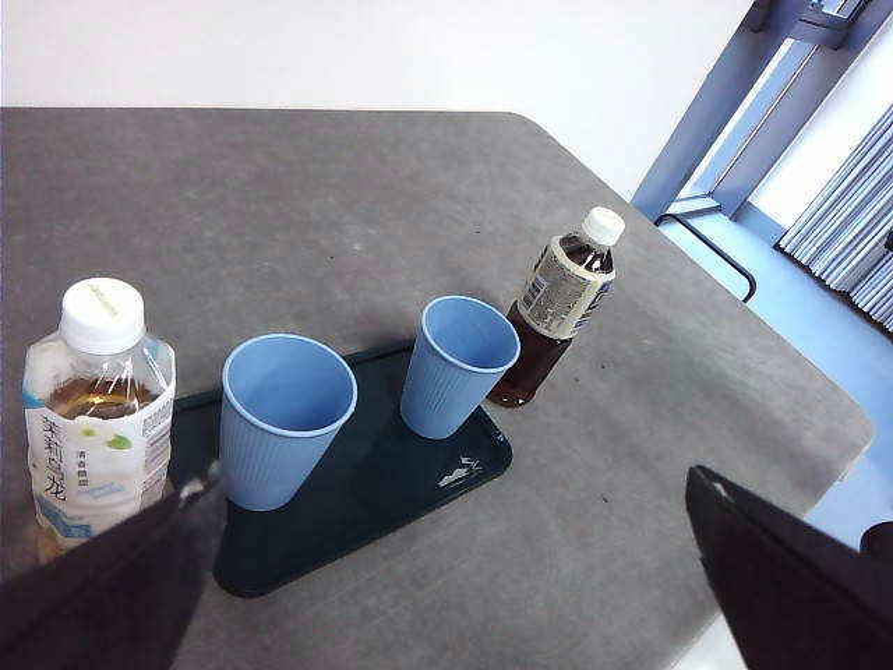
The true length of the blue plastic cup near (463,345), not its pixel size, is 0.121 m.
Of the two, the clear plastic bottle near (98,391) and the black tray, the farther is the black tray.
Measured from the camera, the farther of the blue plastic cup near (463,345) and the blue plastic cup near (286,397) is the blue plastic cup near (463,345).
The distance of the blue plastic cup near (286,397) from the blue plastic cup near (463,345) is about 0.160 m.
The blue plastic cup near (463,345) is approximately 0.073 m in width.
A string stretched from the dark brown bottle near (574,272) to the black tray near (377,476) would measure 0.223 m.
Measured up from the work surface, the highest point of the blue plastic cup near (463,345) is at 0.110 m.
